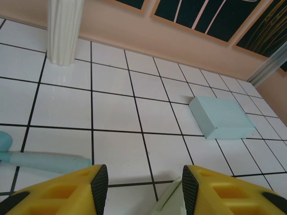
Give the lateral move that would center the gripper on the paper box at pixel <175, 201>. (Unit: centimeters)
right 4.8 cm
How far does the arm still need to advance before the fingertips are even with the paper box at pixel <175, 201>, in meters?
approximately 0.112 m
